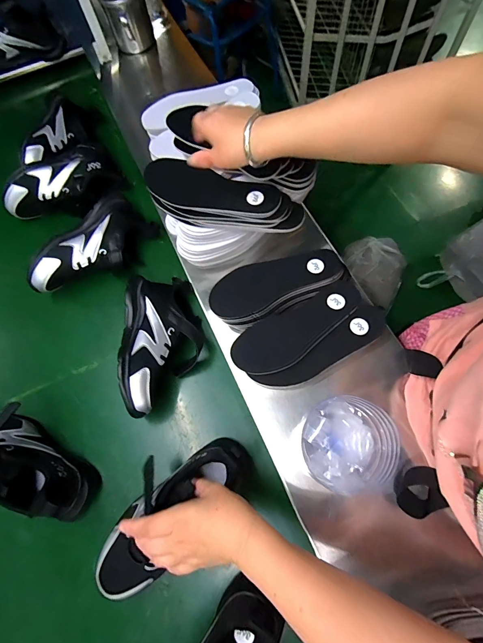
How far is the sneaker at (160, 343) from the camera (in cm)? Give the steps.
Edge pixels: (157, 282), (139, 418)
Physical size across the view ≈ 20.8 cm
Apparent size = sqrt((157 - 139)^2 + (418 - 282)^2) = 137 px
Focal length ≈ 320 px
Distance = focal length * physical size / apparent size = 320 * 20.8 / 137 = 48.6 cm
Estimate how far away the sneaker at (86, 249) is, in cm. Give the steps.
Edge pixels: (38, 292), (138, 211)
Physical size across the view ≈ 22.1 cm
Apparent size = sqrt((138 - 38)^2 + (292 - 211)^2) = 129 px
Distance = focal length * physical size / apparent size = 320 * 22.1 / 129 = 54.8 cm
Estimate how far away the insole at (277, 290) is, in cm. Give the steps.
Edge pixels: (211, 310), (337, 255)
Physical size across the view ≈ 20.0 cm
Apparent size = sqrt((337 - 211)^2 + (310 - 255)^2) = 137 px
Distance = focal length * physical size / apparent size = 320 * 20.0 / 137 = 46.7 cm
